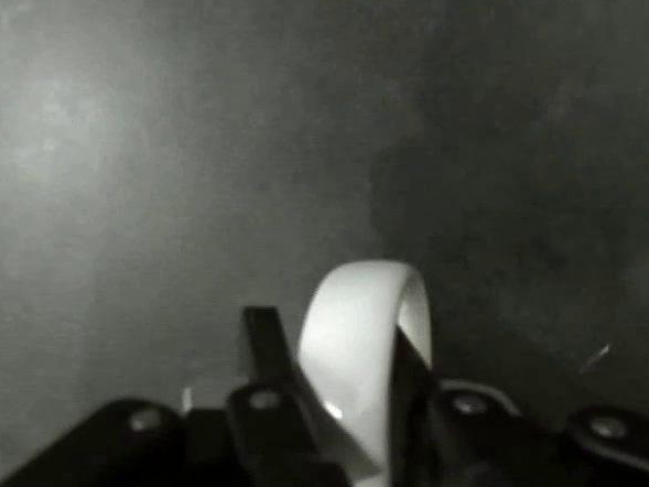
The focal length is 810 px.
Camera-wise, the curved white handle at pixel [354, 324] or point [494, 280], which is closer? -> curved white handle at pixel [354, 324]
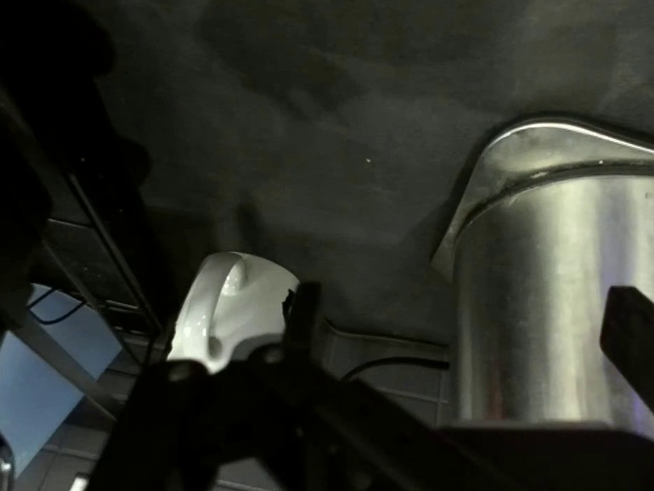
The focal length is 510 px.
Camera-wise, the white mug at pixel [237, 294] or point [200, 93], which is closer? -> point [200, 93]
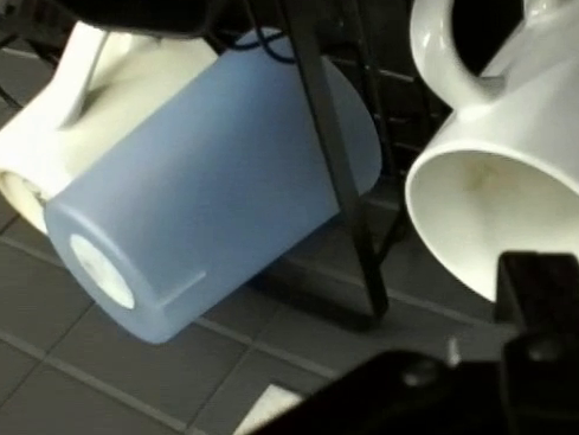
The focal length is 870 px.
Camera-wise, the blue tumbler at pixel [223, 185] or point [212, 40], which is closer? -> blue tumbler at pixel [223, 185]
